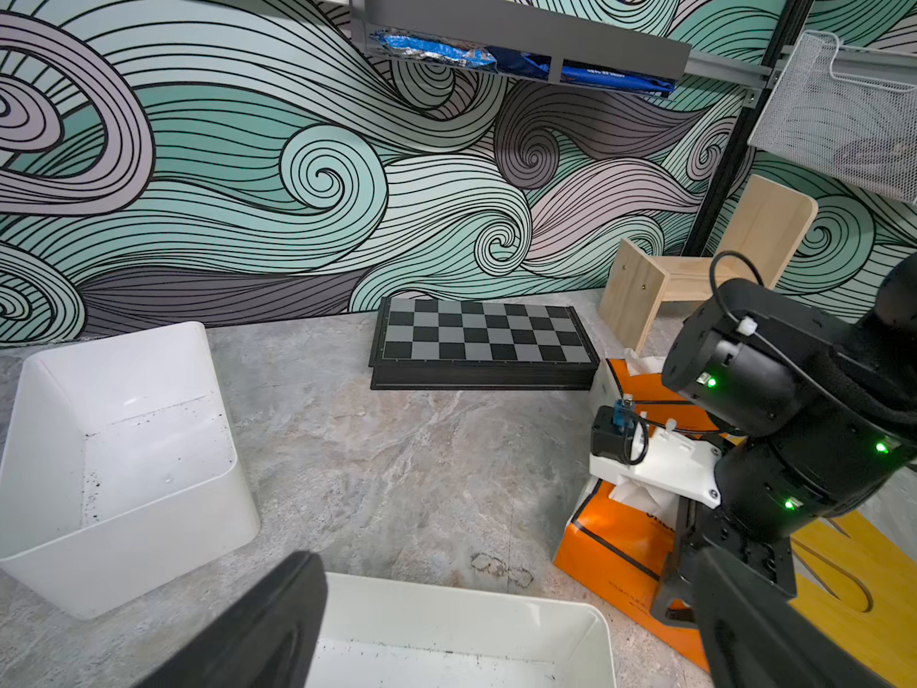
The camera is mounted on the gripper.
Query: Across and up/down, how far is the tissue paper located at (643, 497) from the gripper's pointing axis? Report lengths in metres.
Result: 0.109 m right; 0.151 m down.
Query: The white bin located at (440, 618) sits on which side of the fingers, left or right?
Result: Left.
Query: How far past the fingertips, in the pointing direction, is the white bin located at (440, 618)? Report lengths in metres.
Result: 0.097 m.
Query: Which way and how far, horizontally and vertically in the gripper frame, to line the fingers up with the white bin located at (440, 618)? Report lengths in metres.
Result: 0.046 m left; 0.186 m down.
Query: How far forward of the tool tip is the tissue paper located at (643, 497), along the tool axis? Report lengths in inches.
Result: 6.5 in.
